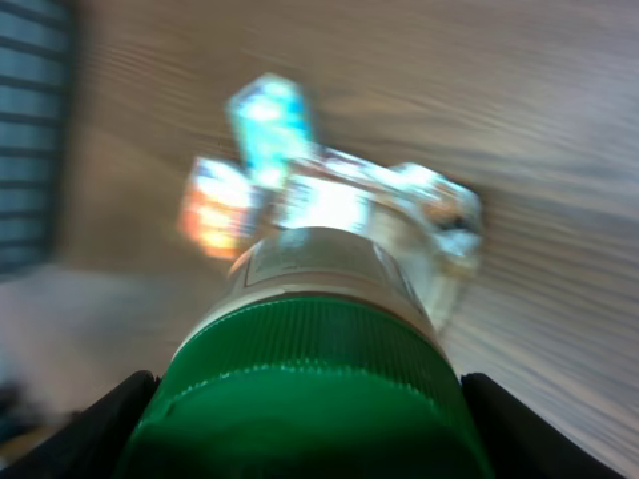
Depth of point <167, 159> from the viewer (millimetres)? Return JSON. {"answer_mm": 444}
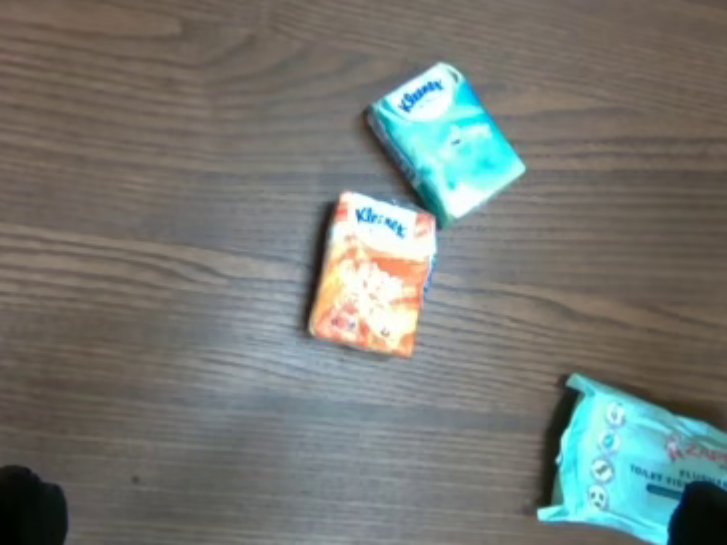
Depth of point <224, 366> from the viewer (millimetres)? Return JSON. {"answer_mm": 325}
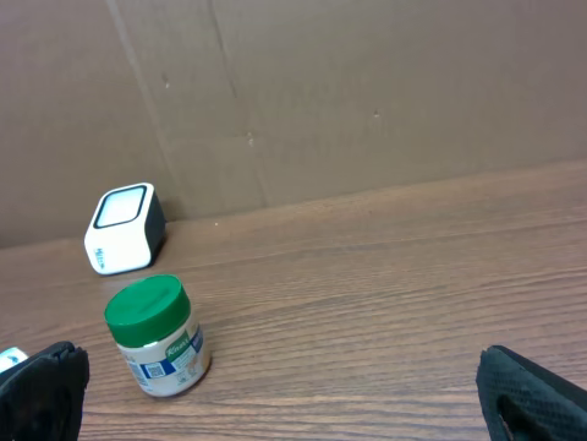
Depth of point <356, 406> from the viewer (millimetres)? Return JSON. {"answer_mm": 289}
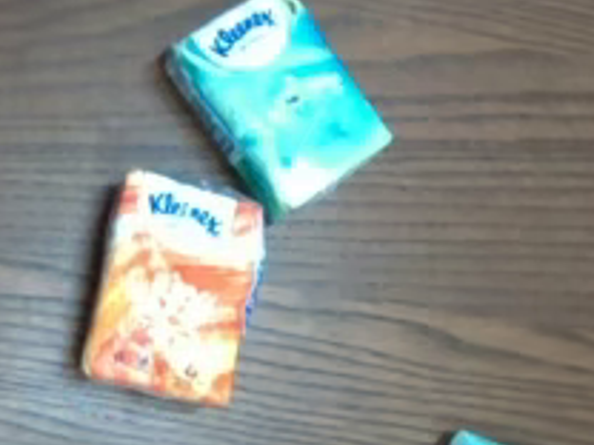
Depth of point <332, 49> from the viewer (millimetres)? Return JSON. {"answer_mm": 359}
